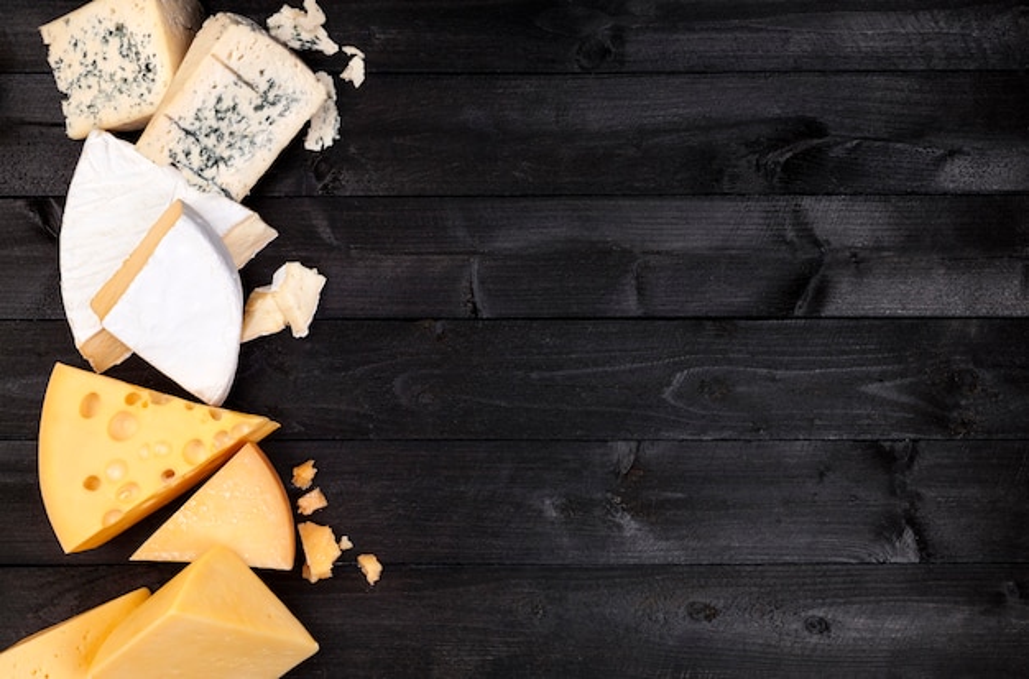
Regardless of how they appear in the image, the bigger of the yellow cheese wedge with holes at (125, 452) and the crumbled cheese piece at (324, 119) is the yellow cheese wedge with holes.
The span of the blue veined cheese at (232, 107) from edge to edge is 77 millimetres.
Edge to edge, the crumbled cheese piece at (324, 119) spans 17 millimetres.
